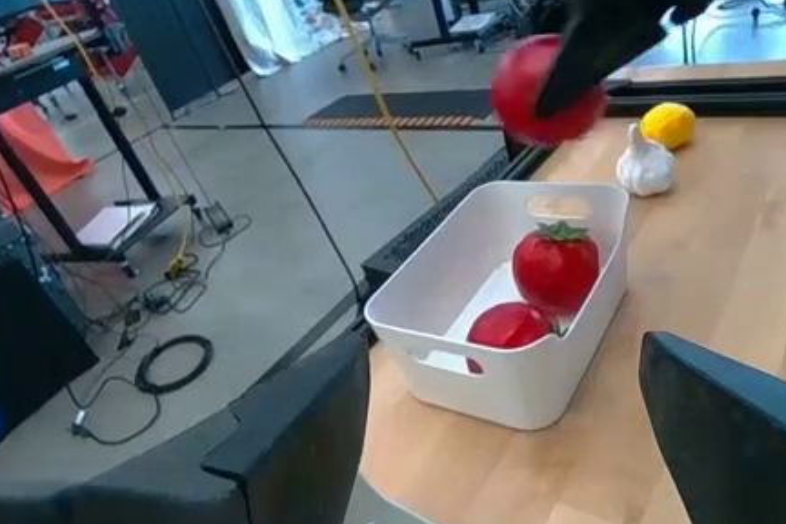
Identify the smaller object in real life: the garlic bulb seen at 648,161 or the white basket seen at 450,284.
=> The garlic bulb
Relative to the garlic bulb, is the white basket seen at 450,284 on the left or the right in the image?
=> Left
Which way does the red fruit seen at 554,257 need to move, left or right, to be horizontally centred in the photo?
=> Left
